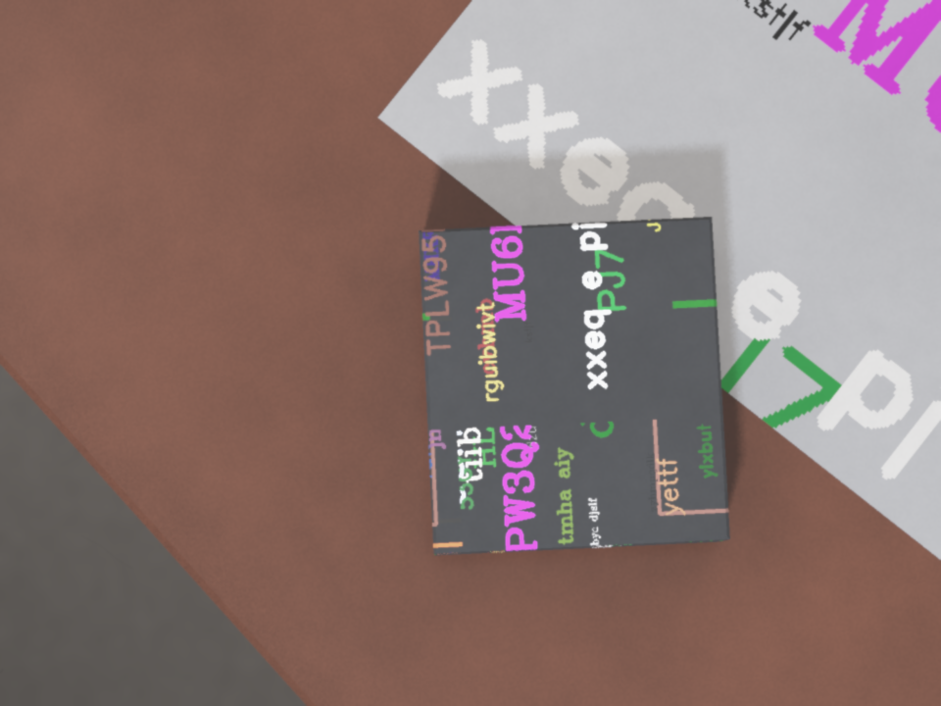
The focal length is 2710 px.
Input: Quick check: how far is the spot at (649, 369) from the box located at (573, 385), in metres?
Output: 0.019 m
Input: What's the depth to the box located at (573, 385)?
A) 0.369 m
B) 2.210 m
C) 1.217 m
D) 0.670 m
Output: D) 0.670 m
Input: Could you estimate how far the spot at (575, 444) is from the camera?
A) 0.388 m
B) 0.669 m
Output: B) 0.669 m
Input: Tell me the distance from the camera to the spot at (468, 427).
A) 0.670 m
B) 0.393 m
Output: A) 0.670 m
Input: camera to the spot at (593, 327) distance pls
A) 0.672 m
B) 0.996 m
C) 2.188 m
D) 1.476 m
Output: A) 0.672 m
